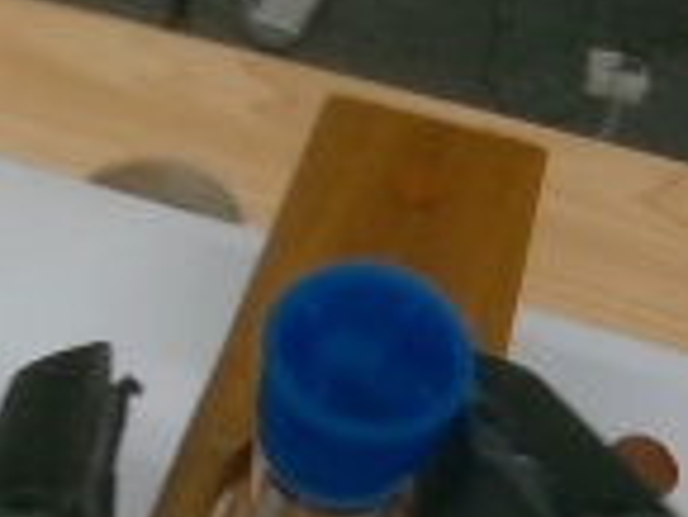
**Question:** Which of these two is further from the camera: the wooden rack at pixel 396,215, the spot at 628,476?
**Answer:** the wooden rack at pixel 396,215

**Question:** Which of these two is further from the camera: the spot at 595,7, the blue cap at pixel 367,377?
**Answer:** the spot at 595,7

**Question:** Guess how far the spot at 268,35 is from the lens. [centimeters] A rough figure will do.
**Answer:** 140 cm

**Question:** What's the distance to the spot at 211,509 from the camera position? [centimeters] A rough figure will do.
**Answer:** 11 cm

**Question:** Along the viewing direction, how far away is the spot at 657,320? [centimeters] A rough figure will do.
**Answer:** 30 cm

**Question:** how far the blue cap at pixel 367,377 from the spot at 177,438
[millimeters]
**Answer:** 154 mm

